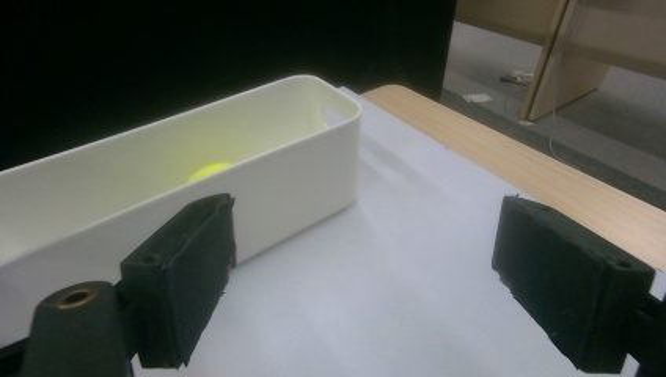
**What depth would a depth sensor at the camera report for the spot at pixel (581,167)? Use a full sentence.**
The camera's distance to the spot at pixel (581,167) comes out to 138.4 centimetres.

**i need the depth for the spot at pixel (473,110)
Use a full sentence.**
The camera's distance to the spot at pixel (473,110) comes out to 175.6 centimetres.

**Give the depth of the spot at pixel (104,128) relative to the camera. Use a full sentence.**
The camera's distance to the spot at pixel (104,128) comes out to 105.6 centimetres.

**Camera distance of the spot at pixel (583,286)? Use a full sentence.**
The photo places the spot at pixel (583,286) at a depth of 6.8 centimetres.

